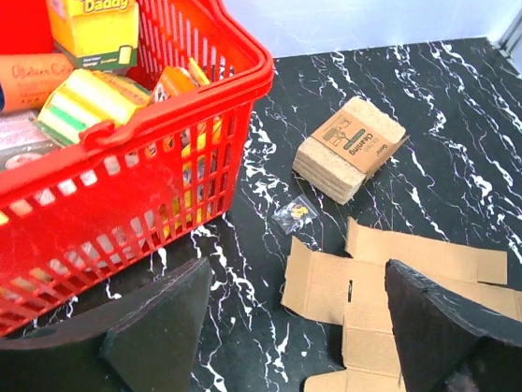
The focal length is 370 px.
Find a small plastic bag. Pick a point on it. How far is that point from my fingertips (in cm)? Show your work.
Where the fingertips would meet: at (296, 266), depth ~ 14.9 cm
Small plastic bag: at (294, 215), depth ~ 49.7 cm
Forward = object depth - fingertip depth = 49.7 - 14.9 = 34.8 cm
Right of the fingertips ~ -0.7 cm
Down from the fingertips ~ -2.3 cm
Distance = sqrt(forward**2 + right**2 + down**2) = sqrt(34.8**2 + (-0.7)**2 + (-2.3)**2) = 34.9 cm
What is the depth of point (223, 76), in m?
0.386
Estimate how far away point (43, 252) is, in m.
0.303
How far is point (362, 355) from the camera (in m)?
0.422
